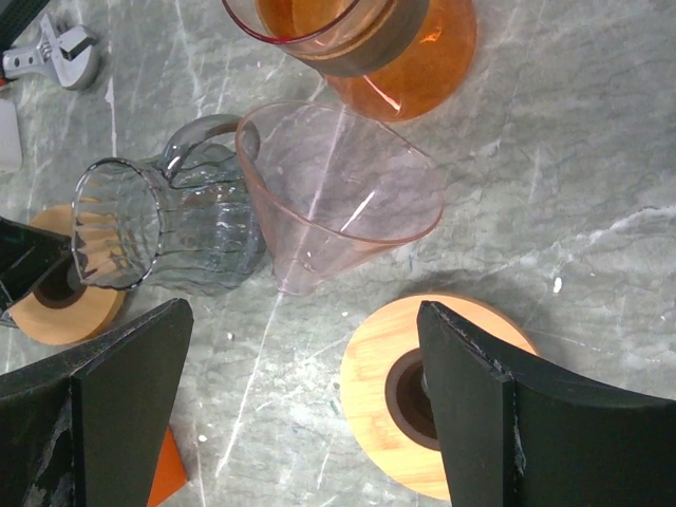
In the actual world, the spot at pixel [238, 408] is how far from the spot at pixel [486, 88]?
283 millimeters

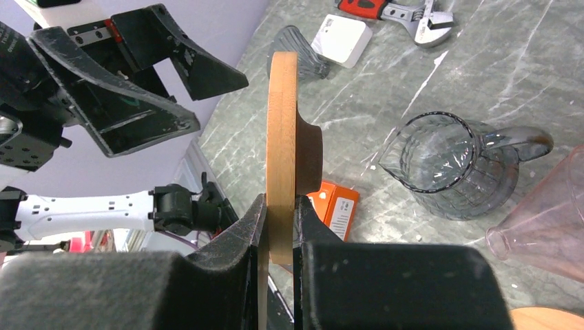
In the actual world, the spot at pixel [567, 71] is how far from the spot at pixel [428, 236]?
214 millimeters

